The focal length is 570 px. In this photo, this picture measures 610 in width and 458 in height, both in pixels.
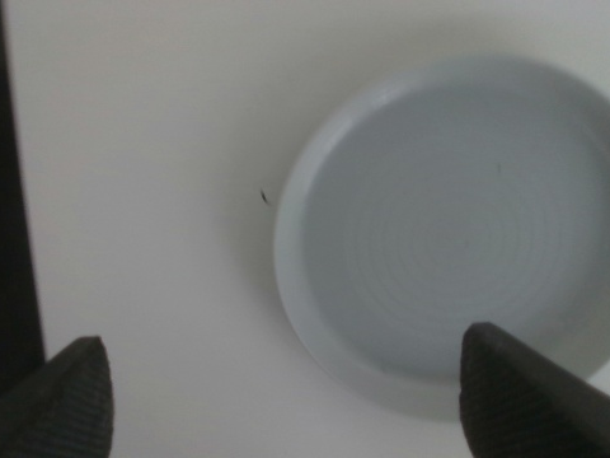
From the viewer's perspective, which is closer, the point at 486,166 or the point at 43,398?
the point at 43,398

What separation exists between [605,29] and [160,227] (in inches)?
9.36

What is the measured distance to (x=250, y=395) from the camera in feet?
1.004

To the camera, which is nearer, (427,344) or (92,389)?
(92,389)

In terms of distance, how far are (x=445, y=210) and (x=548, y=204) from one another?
0.049 m

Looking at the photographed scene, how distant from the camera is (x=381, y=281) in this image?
29.5cm

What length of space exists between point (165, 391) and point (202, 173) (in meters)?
0.119

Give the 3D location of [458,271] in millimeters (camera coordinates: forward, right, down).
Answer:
(294, 76, 21)

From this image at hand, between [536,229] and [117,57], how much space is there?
22.5 cm

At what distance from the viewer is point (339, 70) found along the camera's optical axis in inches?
11.24

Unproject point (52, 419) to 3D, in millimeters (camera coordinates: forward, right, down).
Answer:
(89, -40, 30)

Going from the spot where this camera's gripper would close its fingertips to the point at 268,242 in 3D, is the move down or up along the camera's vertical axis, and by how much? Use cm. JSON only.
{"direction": "up", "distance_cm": 2.4}

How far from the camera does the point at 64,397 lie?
0.307 ft

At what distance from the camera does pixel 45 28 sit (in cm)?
28.4

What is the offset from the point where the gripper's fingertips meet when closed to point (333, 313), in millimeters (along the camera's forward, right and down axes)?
(179, 18, 13)

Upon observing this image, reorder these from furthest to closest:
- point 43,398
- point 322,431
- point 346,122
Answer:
1. point 322,431
2. point 346,122
3. point 43,398

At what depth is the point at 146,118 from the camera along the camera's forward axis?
11.40 inches

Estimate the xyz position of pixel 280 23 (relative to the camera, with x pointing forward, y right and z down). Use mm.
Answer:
(284, -12, -101)

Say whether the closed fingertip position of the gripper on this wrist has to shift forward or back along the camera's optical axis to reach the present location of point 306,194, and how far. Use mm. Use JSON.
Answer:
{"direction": "forward", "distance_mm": 168}

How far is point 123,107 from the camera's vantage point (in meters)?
0.289

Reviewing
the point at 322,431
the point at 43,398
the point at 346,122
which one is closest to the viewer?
the point at 43,398

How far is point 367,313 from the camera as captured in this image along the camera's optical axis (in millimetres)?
298

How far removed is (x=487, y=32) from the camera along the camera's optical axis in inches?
11.18

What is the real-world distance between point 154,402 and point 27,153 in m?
0.148

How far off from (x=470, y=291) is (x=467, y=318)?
0.014 metres

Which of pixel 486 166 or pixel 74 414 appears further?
pixel 486 166

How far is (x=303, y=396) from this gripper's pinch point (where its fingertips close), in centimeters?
19.5
